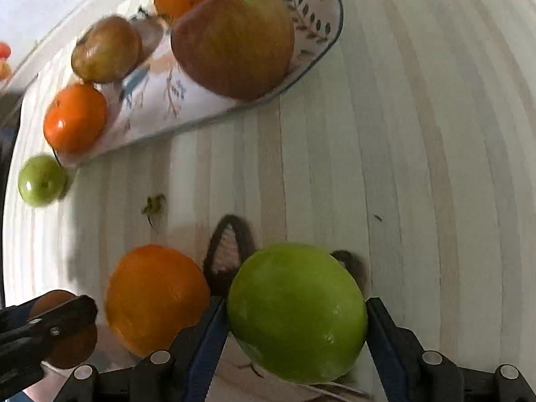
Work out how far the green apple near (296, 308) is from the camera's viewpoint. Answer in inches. about 3.5 inches
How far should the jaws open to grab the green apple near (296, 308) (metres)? about 0.054 metres
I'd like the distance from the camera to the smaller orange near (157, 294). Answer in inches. about 4.7 inches
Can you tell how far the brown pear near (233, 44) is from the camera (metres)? about 0.104 metres
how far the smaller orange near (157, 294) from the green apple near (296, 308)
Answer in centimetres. about 7.4 centimetres
